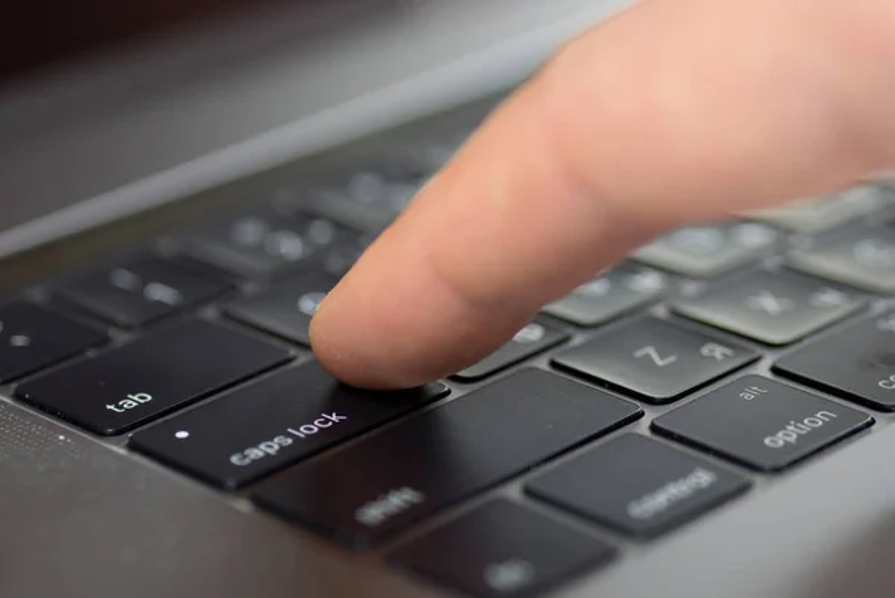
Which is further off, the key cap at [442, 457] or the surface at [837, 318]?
the surface at [837, 318]
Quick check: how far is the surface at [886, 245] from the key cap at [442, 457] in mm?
about 86 millimeters
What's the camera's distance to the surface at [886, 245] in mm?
about 296 millimeters
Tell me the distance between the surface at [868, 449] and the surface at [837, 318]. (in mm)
about 37 millimeters
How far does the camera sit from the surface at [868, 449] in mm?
about 239 millimeters
